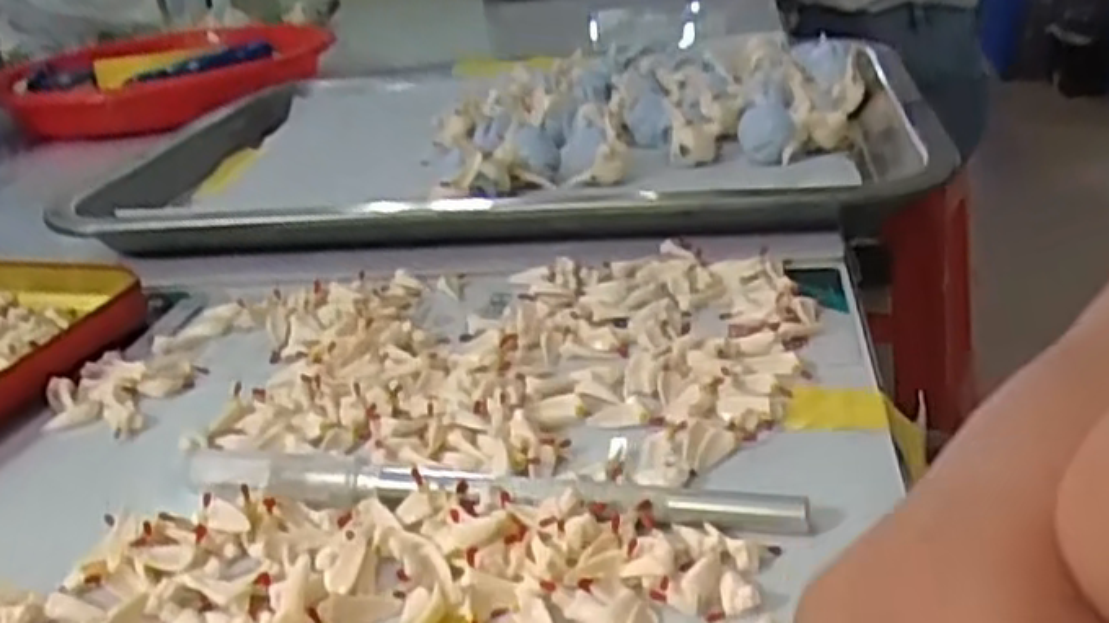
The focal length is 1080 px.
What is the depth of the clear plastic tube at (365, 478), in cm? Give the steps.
Edges: (189, 470), (809, 513)
True size ≈ 14.2 cm
Size in pixels = √((809 − 189)² + (513 − 470)²) = 621 px
Distance = focal length × true size / size in pixels = 1080 × 14.2 / 621 = 24.7 cm
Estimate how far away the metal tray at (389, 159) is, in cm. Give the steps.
Edges: (78, 196), (959, 165)
True size ≈ 40.5 cm
Size in pixels = √((959 − 78)² + (196 − 165)²) = 882 px
Distance = focal length × true size / size in pixels = 1080 × 40.5 / 882 = 49.6 cm
